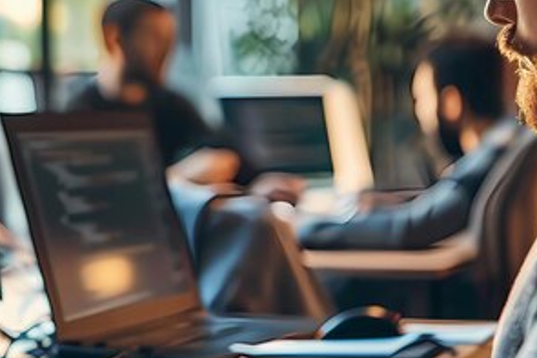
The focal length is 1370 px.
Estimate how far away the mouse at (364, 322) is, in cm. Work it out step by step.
Opposite edges: (320, 327), (401, 324)
Physical size ≈ 11.3 cm
Apparent size = √((401 - 320)² + (327 - 324)²) = 81 px
Distance from the camera = focal length × physical size / apparent size = 1370 × 11.3 / 81 = 191.1 cm
